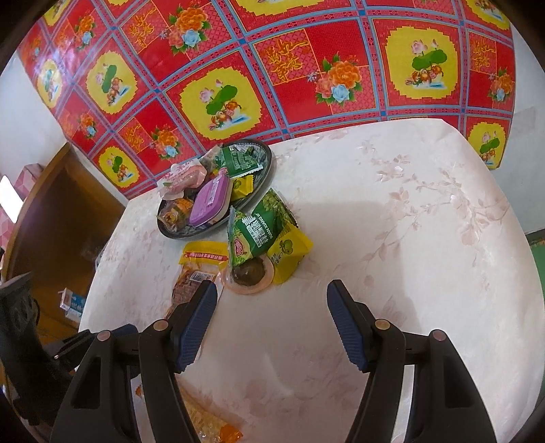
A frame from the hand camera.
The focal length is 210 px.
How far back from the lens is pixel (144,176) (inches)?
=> Roughly 15.0 inches.
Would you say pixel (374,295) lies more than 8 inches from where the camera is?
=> no
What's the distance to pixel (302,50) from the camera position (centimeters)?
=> 18.0 centimeters from the camera.
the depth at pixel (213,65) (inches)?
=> Roughly 8.0 inches from the viewpoint.
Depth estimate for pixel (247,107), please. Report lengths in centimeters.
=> 25.7 centimeters from the camera.
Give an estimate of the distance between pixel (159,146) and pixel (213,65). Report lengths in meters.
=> That's roughly 0.184 meters.
